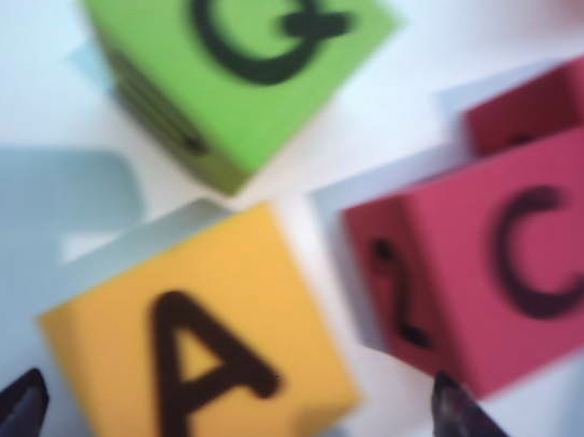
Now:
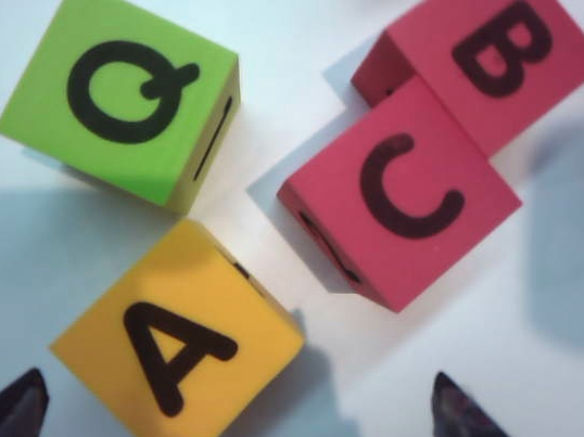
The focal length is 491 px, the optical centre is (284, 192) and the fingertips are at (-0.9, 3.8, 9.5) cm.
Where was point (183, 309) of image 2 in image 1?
[229, 317]
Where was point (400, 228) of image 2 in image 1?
[518, 299]
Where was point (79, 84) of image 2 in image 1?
out of view
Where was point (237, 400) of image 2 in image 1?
out of view
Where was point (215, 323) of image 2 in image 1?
[262, 347]
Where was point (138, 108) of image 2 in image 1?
[263, 44]
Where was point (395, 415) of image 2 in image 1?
out of view
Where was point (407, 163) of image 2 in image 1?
[547, 224]
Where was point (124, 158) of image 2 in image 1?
[225, 99]
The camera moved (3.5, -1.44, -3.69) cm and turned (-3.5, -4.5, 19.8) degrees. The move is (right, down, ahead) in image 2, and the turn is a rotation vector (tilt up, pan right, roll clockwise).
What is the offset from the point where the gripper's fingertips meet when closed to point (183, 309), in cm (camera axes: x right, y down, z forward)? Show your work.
Match in image 1: (229, 317)
Lens distortion: small
Corrected for the turn = (229, 317) rotated by (3.5, 4.5, -19.8) degrees = (307, 290)
Parallax in x = 307 - 183 = 124 px
Pixels from centre = 307 - 284 = 23 px
Depth = (focal length × move right - pixels from centre × move ahead) / parallax = (491 × 3.5 - 23 × (-3.69)) / 124 = (1718.5 - (-84.87)) / 124 = 1803.37 / 124 = 14.5 cm
Right of the camera = (x - centre x) × depth / focal length = (183 - 284) × 14.5 / 491 = -3.0 cm
Down from the camera = (y - centre y) × depth / focal length = (309 - 192) × 14.5 / 491 = 3.5 cm
From the fingertips = (right, down, depth) - fingertips = (-3.0, 3.5, 14.5) - (-0.9, 3.8, 9.5) = (-2.1, -0.3, 5.0) cm
Between the fingers? no
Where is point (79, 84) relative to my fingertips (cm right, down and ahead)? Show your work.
Match in image 1: out of view, so can't triangulate
Estimated depth ≈ 13.8 cm
Right of the camera = (x - centre x) × depth / focal length = (79 - 284) × 13.8 / 491 = -5.8 cm
Down from the camera = (y - centre y) × depth / focal length = (84 - 192) × 13.8 / 491 = -3.0 cm
From the fingertips = (right, down, depth) - fingertips = (-5.8, -3.0, 13.8) - (-0.9, 3.8, 9.5) = (-4.9, -6.8, 4.3) cm
Between the fingers? no
